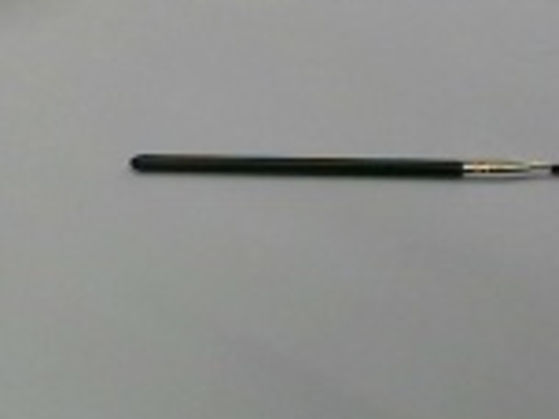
Estimate the camera's range to the spot at (538,387). In cm, please. A rough figure will do. Return JSON.

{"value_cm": 23}

in the picture how much farther away the spot at (178,53) is than the spot at (498,233)
In cm, please. A rough figure will do. Return JSON.

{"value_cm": 6}

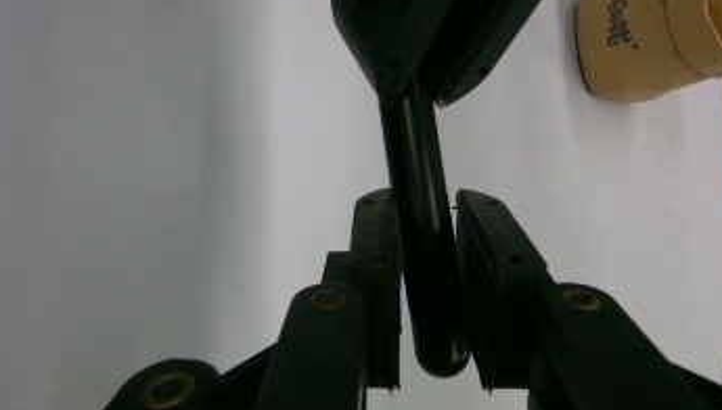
Estimate the camera's range to the spot at (624,21). In cm, please. A rough figure will do. Return JSON.

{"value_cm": 25}

in the picture how much farther away the spot at (704,220) is than the spot at (155,352)
In cm, please. A rough figure will do. Return JSON.

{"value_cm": 17}

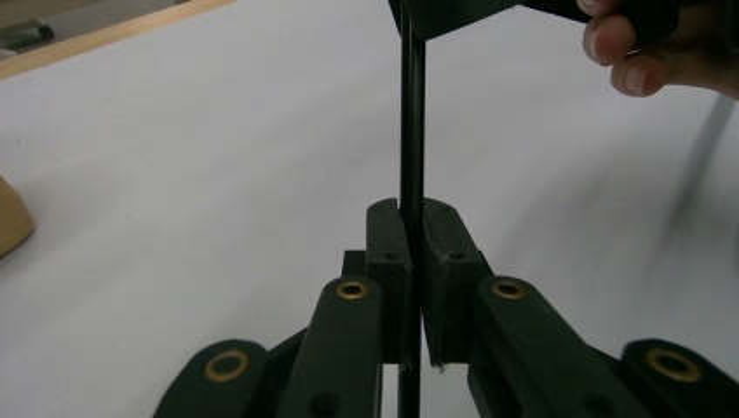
Estimate the camera's range to the spot at (230,239). In cm, please. A rough figure will do. Return JSON.

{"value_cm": 20}

in the picture how much farther away the spot at (94,89) is than the spot at (495,242)
In cm, please. A rough figure will do. Return JSON.

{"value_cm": 10}

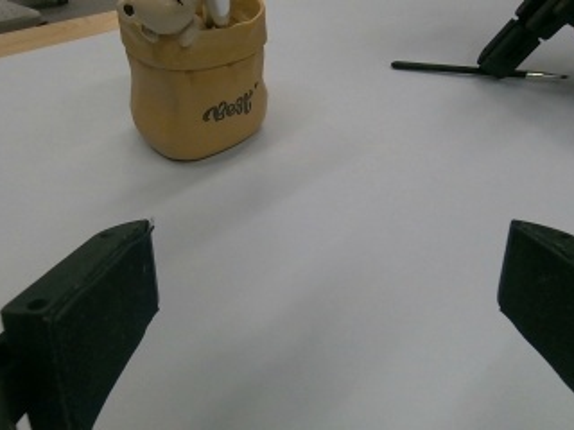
Estimate the camera's range to the spot at (79,280). In cm, please. A rough figure will do. Return JSON.

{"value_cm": 7}

